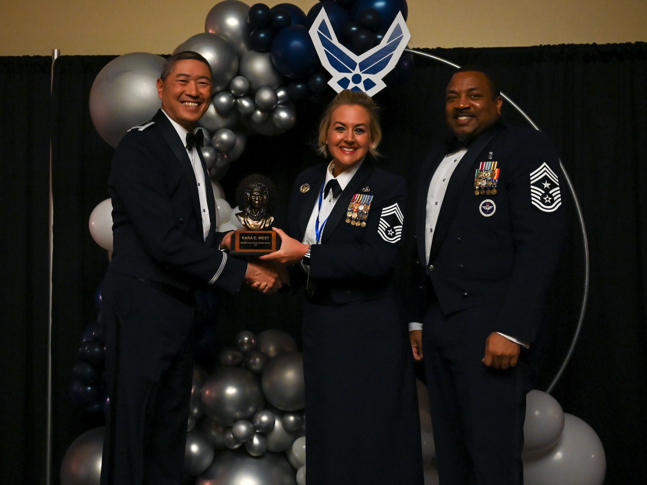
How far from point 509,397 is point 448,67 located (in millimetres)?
2347

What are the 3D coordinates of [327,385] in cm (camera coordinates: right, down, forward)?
(2, 58, 244)

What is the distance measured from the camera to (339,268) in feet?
7.84

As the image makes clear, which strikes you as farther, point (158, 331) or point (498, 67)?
point (498, 67)

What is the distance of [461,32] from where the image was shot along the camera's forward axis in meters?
4.18

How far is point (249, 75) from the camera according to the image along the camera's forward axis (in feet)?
10.8

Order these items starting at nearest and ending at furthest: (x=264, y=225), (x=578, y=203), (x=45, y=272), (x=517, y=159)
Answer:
(x=517, y=159) < (x=264, y=225) < (x=578, y=203) < (x=45, y=272)

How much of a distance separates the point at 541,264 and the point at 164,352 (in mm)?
1429

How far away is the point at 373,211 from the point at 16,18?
3.48m

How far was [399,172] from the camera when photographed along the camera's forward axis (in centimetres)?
393

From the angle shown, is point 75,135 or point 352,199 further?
point 75,135

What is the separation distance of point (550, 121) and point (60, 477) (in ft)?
12.0

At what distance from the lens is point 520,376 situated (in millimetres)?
2250

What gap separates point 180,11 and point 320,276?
2.83 m

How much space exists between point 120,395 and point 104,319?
47 cm

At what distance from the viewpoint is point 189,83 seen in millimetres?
2499

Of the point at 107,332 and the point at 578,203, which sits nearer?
the point at 107,332

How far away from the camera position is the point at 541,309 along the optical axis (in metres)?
2.17

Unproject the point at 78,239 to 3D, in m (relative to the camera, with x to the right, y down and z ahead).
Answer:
(-1.60, -0.02, 3.96)

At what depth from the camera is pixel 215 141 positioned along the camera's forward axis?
10.8 ft

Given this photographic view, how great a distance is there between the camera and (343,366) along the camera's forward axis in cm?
243

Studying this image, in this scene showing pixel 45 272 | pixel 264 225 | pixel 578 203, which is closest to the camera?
pixel 264 225

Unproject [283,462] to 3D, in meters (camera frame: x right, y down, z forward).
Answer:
(-0.21, 1.12, 3.09)
